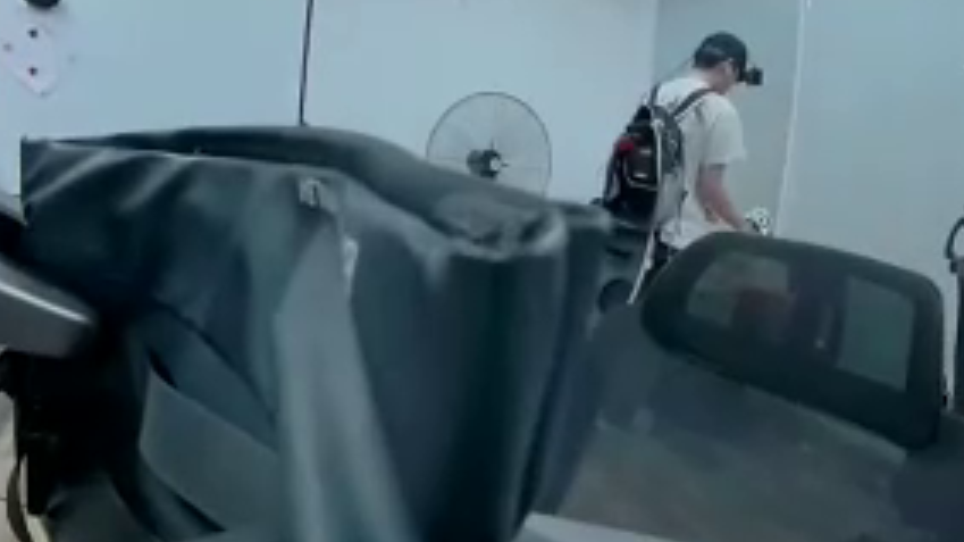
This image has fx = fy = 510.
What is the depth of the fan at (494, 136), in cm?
317.7
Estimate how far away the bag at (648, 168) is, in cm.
192.4
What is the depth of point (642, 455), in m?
0.589
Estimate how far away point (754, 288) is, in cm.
56.0
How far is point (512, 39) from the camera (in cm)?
326.1
